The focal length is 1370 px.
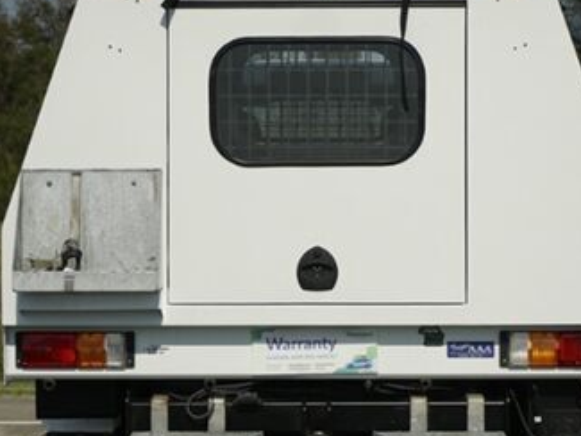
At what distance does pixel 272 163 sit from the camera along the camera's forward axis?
5349mm

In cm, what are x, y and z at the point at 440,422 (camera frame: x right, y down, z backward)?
(59, 80, -534)

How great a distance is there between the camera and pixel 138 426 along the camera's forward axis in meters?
5.39

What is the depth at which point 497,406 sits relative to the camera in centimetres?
537

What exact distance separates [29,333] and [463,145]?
6.01 feet

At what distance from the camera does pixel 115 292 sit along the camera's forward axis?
5.17m

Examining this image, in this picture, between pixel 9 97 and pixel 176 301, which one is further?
pixel 9 97

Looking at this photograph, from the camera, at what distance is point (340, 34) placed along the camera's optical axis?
17.7 ft

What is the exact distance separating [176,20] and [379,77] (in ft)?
2.72

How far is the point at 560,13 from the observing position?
17.6 ft

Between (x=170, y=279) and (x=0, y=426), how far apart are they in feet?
15.3

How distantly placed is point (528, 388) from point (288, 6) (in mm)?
1767

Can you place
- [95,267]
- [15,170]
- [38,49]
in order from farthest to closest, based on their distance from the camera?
[38,49] > [15,170] > [95,267]

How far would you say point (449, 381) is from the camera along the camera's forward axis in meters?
5.36

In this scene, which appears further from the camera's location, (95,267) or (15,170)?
(15,170)

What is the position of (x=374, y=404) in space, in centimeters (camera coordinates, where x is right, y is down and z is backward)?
(33, 73, -534)

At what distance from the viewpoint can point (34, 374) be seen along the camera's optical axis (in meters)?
5.28

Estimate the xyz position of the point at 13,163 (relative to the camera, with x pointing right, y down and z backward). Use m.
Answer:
(-5.18, -1.02, -25.67)

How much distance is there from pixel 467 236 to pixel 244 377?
1024 millimetres

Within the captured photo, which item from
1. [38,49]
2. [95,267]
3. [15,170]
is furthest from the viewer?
[38,49]

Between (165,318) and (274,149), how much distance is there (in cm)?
79

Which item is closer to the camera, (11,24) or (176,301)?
(176,301)

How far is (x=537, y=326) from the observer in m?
5.23
